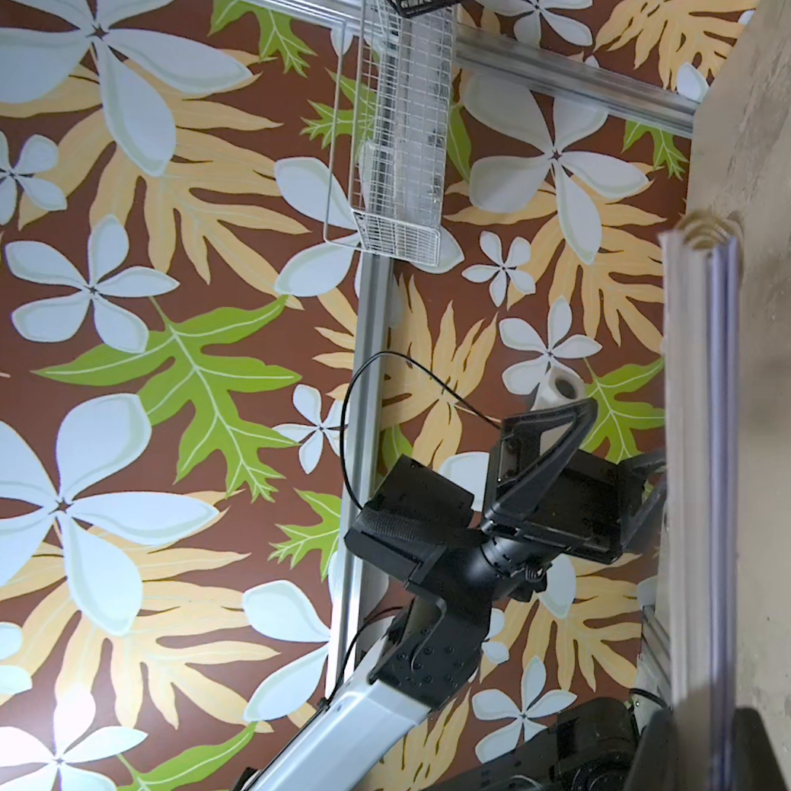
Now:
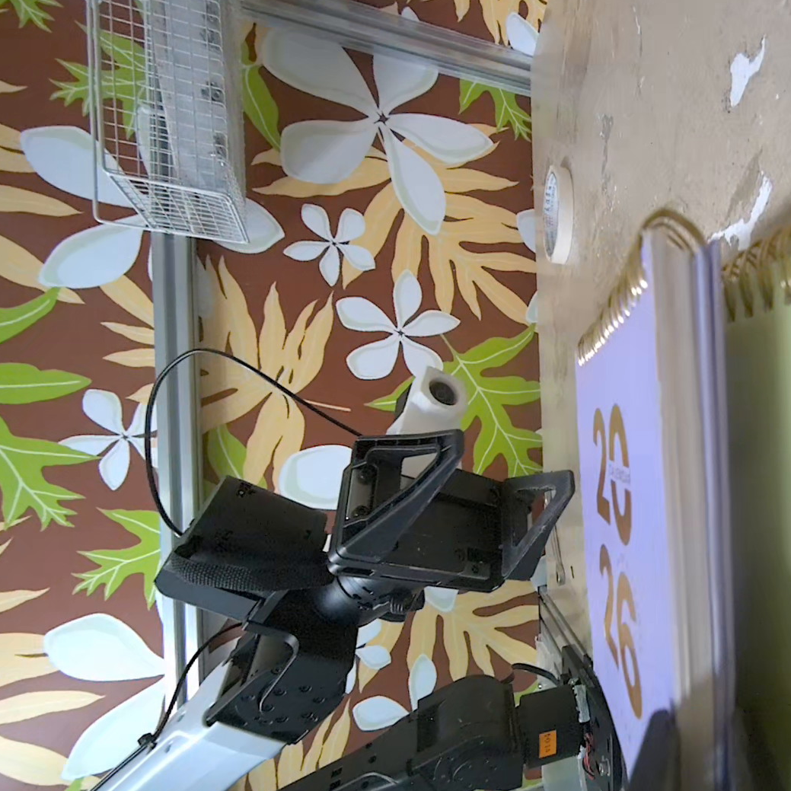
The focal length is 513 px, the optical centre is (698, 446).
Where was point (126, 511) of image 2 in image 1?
[315, 493]
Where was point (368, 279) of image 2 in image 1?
[528, 302]
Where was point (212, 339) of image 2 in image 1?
[397, 348]
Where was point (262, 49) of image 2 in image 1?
[464, 92]
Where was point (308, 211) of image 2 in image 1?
[486, 237]
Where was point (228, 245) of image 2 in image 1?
[419, 266]
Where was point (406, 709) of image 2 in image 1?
[518, 706]
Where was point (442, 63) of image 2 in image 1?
[612, 105]
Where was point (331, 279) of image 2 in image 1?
[498, 301]
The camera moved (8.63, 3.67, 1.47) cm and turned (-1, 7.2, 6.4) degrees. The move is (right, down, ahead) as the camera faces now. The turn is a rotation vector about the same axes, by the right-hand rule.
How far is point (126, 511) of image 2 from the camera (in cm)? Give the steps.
Same point in image 1: (315, 493)
Lens distortion: small
Without the rotation = (315, 493) rotated by (1, -7.2, -6.4) degrees = (213, 540)
Disparity in x = 213 - 126 = 87 px
Pixels from centre = 213 - 698 = -485 px
Depth = (focal length * move right - pixels from centre * move ahead) / disparity = (513 * 8.63 - (-485) * 1.47) / 87 = (4427.19 - (-712.95)) / 87 = 5140.14 / 87 = 59.1 cm
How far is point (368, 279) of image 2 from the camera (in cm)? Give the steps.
Same point in image 1: (528, 302)
Lens distortion: small, but non-square pixels can throw off triangulation
Estimated depth: about 69.8 cm
